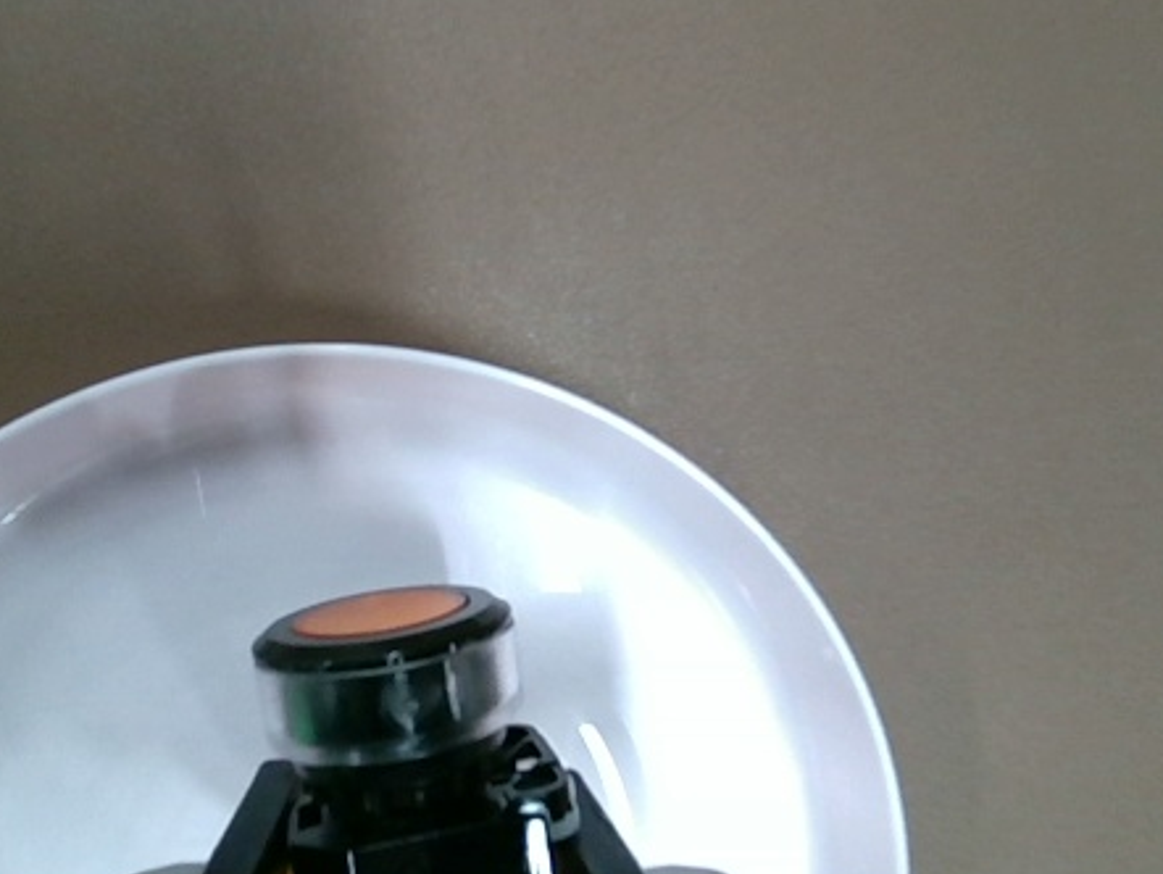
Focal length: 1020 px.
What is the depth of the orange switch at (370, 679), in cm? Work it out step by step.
Actual span ≈ 3.3 cm
Edge pixels: (269, 700), (514, 651)
Span in the image = √((514 − 269)² + (700 − 651)²) = 250 px
Depth = focal length × actual span ÷ span in the image = 1020 × 3.3 ÷ 250 = 13.5 cm
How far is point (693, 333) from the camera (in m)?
0.17
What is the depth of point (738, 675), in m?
0.17
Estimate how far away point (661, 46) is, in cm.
16.9
